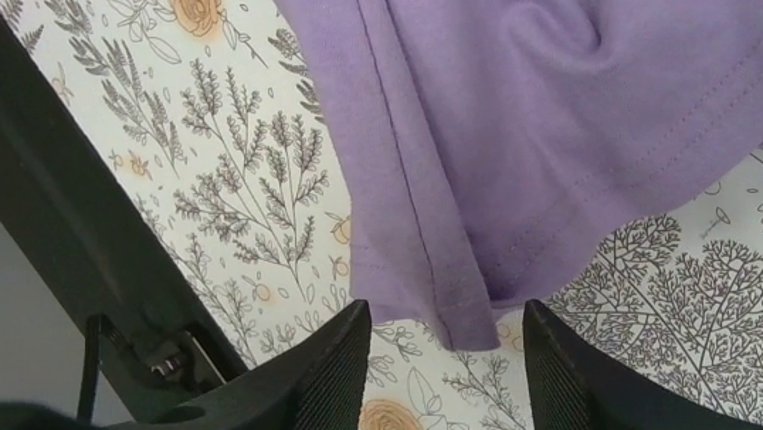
If the lavender cloth at pixel (521,104) swapped spots with whatever lies at the centre of the frame, would the lavender cloth at pixel (521,104) head right or left?
Left.
The lavender cloth at pixel (521,104) would end up on which side, left or right, if the picture were turned through 360°?
Right.
